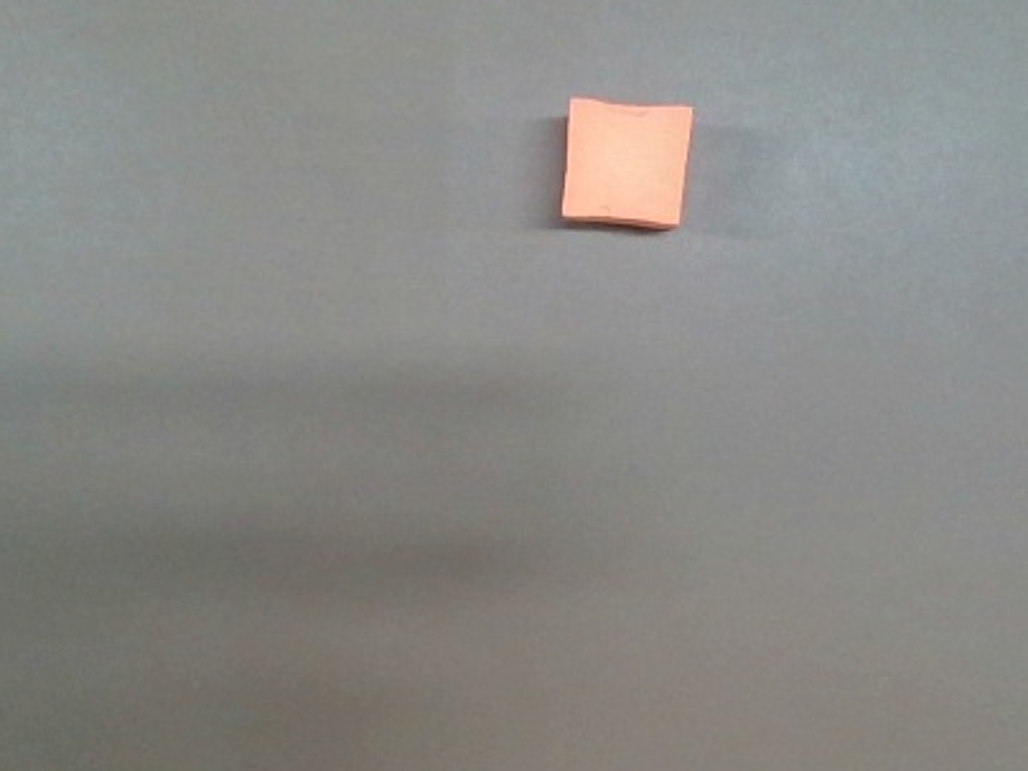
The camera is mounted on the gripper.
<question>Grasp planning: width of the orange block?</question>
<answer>~62 mm.</answer>
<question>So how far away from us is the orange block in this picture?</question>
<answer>~517 mm.</answer>
